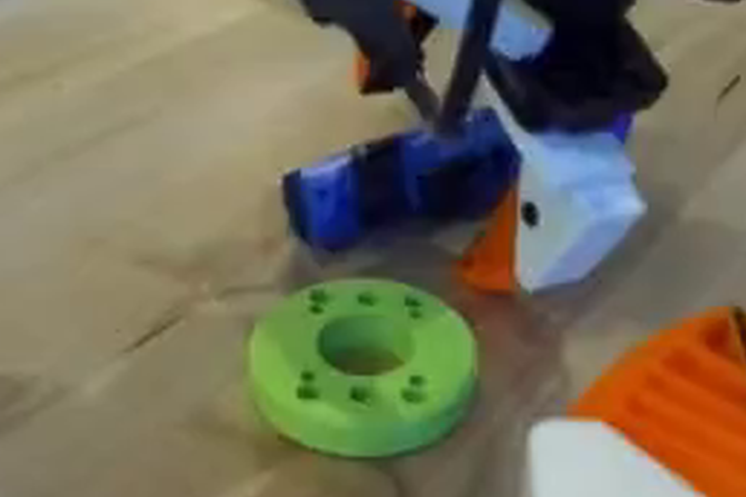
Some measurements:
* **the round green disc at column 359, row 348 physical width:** 8.5 cm
